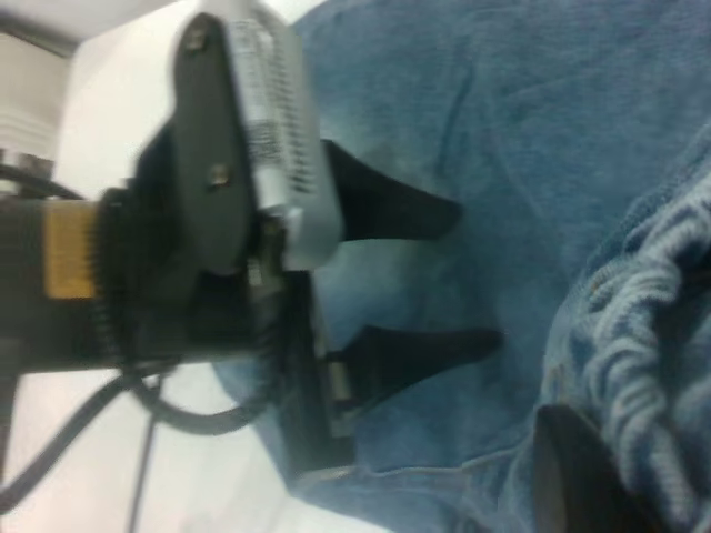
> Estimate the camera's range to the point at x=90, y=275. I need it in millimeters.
The depth is 215 millimeters.
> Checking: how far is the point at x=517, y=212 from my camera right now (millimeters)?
275 millimeters.
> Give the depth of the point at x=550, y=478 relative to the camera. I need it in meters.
Its depth is about 0.100 meters.
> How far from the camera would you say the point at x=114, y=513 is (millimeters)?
Close to 577 millimeters.
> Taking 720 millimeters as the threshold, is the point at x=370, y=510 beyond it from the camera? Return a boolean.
false
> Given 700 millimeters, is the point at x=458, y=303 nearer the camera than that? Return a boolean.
true
